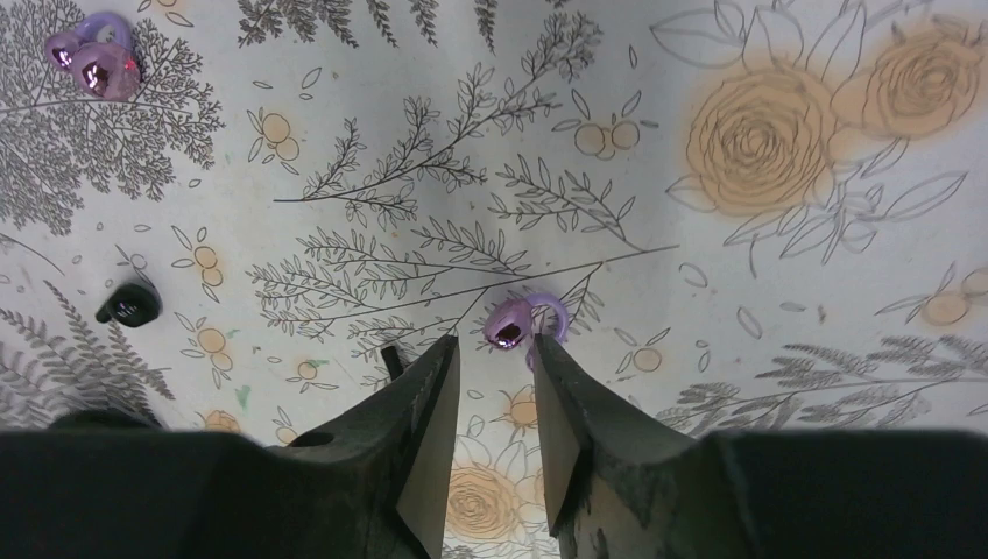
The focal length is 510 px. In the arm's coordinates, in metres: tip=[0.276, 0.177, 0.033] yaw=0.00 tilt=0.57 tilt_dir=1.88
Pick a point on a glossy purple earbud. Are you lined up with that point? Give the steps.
Glossy purple earbud: pixel (509, 320)
Spot straight below the gripper: (512, 310)
Gap right in the image ≈ -0.001 m
Gap up in the image ≈ -0.004 m
Image right, in the arm's axes = (cos(yaw), sin(yaw)) = (cos(0.00), sin(0.00)) = (1.000, 0.000)
Image up, in the arm's axes = (-sin(yaw), cos(yaw)) = (0.000, 1.000)
Move = gap right × image right + gap up × image up = -0.001 × (1.000, 0.000) + (-0.004) × (0.000, 1.000) = (-0.001, -0.004) m
Goal = tip + move = (0.276, 0.177) + (-0.001, -0.004) = (0.275, 0.173) m
Distance to move = √((-0.001)² + (-0.004)²) = 0.004 m
Lined up (within 0.02 m)? 0.004 < 0.02, so yes
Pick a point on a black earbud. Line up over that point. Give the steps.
Black earbud: pixel (132, 308)
Spot straight below the gripper: (512, 310)
Gap right in the image ≈ -0.150 m
Gap up in the image ≈ -0.006 m
Image right, in the arm's axes = (cos(yaw), sin(yaw)) = (cos(0.00), sin(0.00)) = (1.000, 0.000)
Image up, in the arm's axes = (-sin(yaw), cos(yaw)) = (0.000, 1.000)
Move = gap right × image right + gap up × image up = -0.150 × (1.000, 0.000) + (-0.006) × (0.000, 1.000) = (-0.150, -0.006) m
Goal = tip + move = (0.276, 0.177) + (-0.150, -0.006) = (0.126, 0.171) m
Distance to move = √((-0.150)² + (-0.006)²) = 0.150 m
Lined up before moving (within 0.02 m)? 0.150 ≥ 0.02, so no
